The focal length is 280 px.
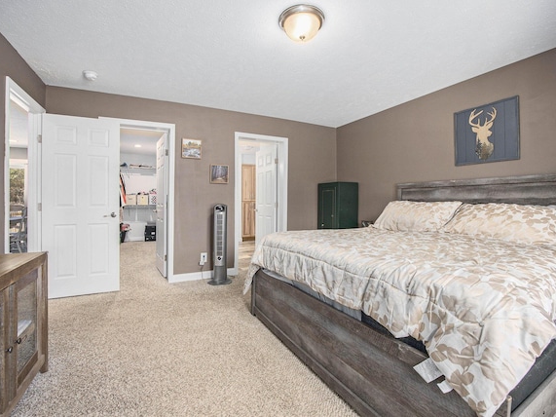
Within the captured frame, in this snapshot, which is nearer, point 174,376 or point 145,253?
point 174,376

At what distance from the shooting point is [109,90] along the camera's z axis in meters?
3.39

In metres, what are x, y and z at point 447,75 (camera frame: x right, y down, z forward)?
(1.77, -1.38, 2.98)

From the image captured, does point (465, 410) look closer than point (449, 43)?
Yes

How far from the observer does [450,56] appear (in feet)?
8.47

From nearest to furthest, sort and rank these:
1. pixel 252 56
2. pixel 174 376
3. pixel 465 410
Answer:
pixel 465 410 < pixel 174 376 < pixel 252 56

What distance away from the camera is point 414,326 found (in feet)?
3.75

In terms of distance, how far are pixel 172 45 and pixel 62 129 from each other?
1747mm

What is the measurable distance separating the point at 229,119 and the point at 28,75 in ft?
7.27

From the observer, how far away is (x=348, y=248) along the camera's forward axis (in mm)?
1765

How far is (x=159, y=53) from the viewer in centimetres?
255

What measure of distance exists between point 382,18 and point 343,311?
2.03 meters

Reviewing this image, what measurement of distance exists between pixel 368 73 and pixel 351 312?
2.45 m

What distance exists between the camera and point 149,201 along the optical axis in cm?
784

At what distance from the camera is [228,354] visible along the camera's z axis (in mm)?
2009

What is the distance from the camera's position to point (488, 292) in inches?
39.5

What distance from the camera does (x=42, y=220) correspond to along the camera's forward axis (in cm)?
306

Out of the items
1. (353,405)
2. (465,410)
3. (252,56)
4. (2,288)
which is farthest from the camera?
(252,56)

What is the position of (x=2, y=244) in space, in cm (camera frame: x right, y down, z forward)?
(-223, 29, 229)

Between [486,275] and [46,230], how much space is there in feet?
12.7

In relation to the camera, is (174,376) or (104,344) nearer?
(174,376)

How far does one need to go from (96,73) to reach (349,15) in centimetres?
255

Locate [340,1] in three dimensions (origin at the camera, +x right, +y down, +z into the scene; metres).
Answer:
(0.41, -1.36, 1.88)
